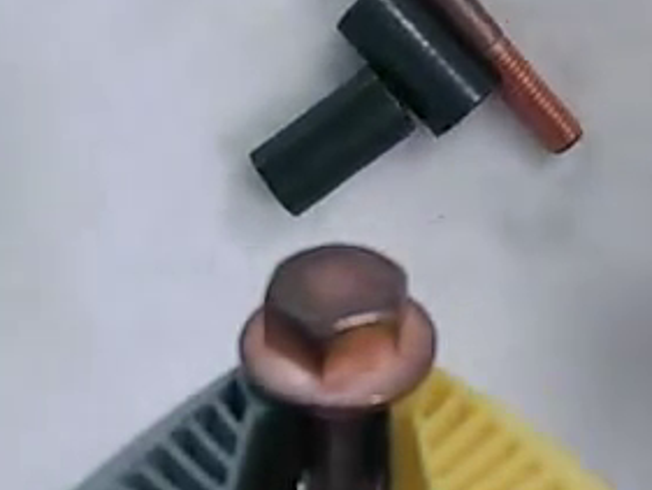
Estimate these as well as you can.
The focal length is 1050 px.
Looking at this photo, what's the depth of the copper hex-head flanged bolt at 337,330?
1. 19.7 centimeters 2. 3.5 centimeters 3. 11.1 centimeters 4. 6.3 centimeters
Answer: 3
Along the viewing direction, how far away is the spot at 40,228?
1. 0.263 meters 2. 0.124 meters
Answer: 1
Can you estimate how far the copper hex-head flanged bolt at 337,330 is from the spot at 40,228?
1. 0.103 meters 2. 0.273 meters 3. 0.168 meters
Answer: 3
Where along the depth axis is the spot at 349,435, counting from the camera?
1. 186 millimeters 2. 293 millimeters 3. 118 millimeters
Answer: 3
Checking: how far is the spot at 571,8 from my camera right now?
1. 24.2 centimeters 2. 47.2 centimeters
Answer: 1
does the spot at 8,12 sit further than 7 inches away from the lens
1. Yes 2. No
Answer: 1
